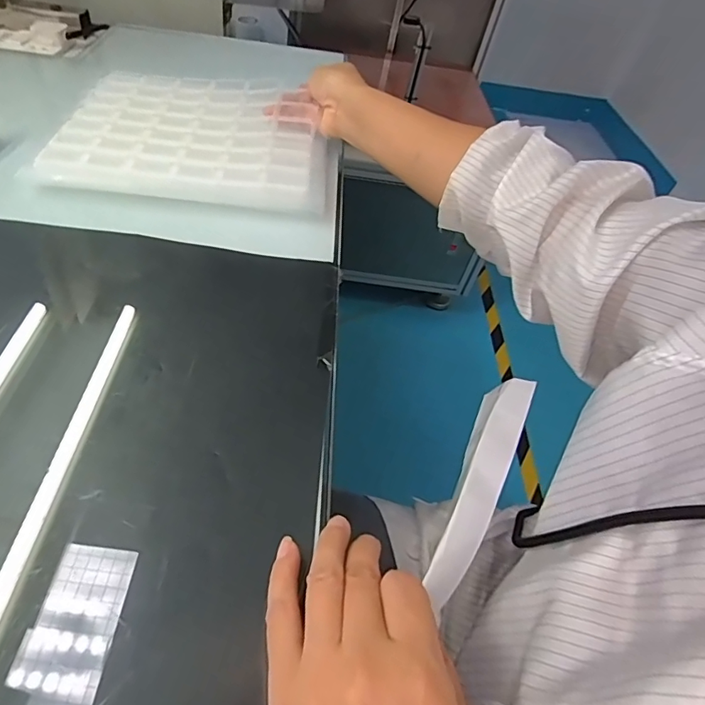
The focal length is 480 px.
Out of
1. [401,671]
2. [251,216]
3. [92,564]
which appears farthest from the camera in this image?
[92,564]

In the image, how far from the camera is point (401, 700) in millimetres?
183

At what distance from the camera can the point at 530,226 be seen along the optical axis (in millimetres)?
376

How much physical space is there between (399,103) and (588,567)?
390mm

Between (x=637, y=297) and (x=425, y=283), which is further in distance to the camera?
(x=425, y=283)

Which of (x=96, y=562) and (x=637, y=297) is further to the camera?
(x=96, y=562)

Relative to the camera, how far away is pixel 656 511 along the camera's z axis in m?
0.234

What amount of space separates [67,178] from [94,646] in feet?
7.509

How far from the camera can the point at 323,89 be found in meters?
0.455

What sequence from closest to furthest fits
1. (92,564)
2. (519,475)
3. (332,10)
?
(519,475) < (332,10) < (92,564)

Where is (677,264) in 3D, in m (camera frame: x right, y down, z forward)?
(0.172, -0.050, 0.274)

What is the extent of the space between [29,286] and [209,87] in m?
0.334

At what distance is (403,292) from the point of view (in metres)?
1.525

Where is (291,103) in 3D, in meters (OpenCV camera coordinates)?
(-0.071, -0.286, 0.517)

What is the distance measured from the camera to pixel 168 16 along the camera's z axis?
0.829 metres

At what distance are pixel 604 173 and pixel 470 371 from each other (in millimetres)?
1344

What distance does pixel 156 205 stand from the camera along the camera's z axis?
42.4cm

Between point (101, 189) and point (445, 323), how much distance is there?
4.308ft

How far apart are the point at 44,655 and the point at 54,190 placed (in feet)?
7.477

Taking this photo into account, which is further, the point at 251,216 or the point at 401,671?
the point at 251,216

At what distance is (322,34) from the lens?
1569mm

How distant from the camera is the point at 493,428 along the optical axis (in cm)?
38.7

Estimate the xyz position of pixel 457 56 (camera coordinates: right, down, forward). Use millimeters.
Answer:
(365, -1053, 1645)
